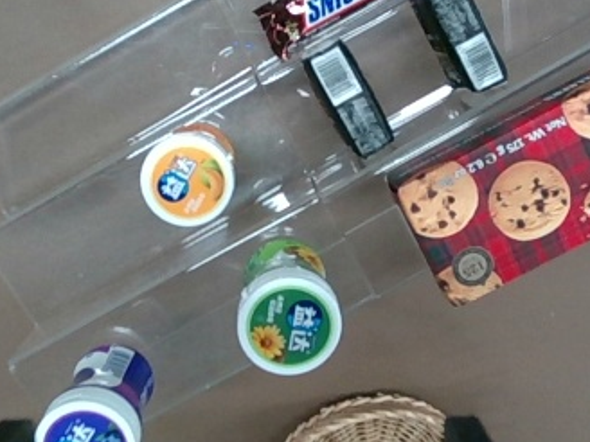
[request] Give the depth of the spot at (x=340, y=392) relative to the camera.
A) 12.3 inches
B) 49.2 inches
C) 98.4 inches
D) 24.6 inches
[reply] D
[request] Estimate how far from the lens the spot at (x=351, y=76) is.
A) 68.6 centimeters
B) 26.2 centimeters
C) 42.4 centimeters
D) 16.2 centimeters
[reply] C
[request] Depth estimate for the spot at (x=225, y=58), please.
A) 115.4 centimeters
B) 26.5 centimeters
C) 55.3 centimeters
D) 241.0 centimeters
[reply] C
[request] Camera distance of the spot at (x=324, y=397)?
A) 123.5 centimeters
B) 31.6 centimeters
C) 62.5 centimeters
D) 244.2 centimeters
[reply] C
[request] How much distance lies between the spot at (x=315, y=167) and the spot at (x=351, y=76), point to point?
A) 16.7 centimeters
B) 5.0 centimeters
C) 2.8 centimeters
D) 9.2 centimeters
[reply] A
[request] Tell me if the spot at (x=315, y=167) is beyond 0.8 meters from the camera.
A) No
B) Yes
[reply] A
